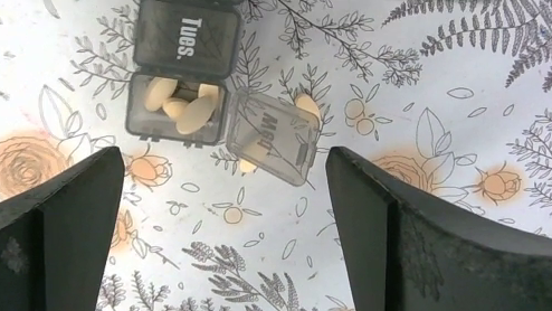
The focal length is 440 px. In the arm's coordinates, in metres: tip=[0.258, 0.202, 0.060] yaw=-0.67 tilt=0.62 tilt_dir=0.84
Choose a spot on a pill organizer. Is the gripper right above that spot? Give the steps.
Pill organizer: pixel (186, 43)
Where the gripper would land: (219, 132)
Offset right in the picture ≈ -0.012 m
Offset up in the picture ≈ 0.036 m
Picture right, in the arm's axes = (cos(yaw), sin(yaw)) = (cos(-0.67), sin(-0.67)) = (0.784, -0.621)
Picture up, in the arm's axes = (-sin(yaw), cos(yaw)) = (0.621, 0.784)
Move = offset right × picture right + offset up × picture up = -0.012 × (0.784, -0.621) + 0.036 × (0.621, 0.784) = (0.013, 0.036) m
Goal = tip + move = (0.258, 0.202) + (0.013, 0.036) = (0.271, 0.238) m
Distance to move = √(0.013² + 0.036²) = 0.038 m
Lined up (within 0.02 m)? 0.038 ≥ 0.02, so no
